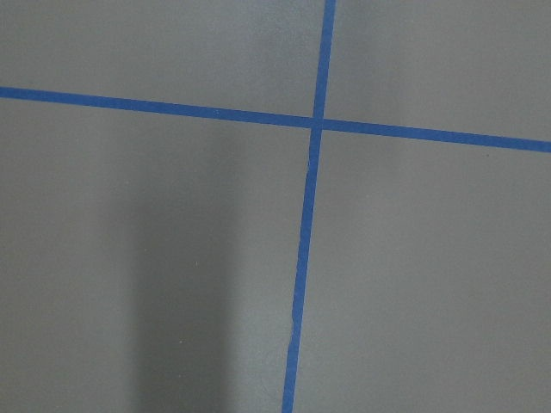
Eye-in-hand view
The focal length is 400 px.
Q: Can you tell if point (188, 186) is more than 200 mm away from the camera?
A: Yep
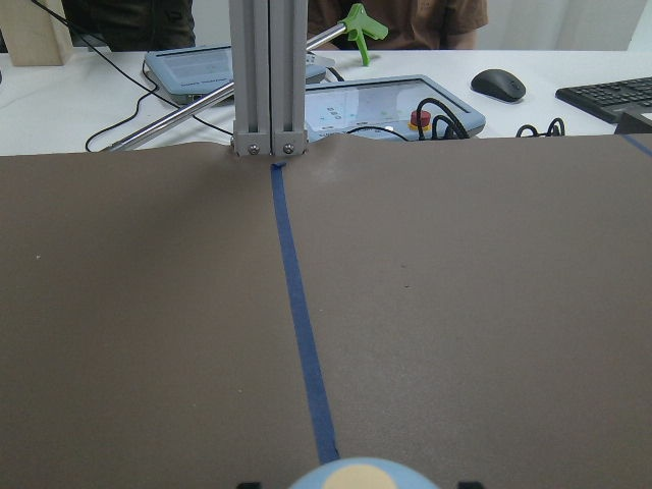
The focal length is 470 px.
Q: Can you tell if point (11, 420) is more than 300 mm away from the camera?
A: Nope
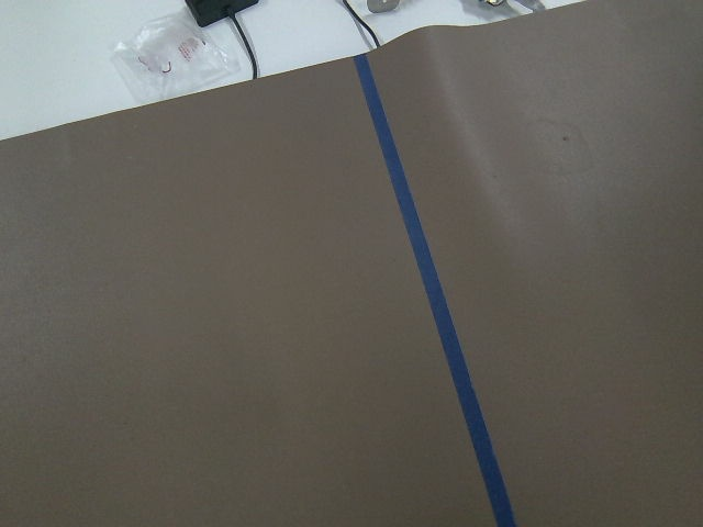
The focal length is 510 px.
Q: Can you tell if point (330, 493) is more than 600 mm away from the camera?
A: Nope
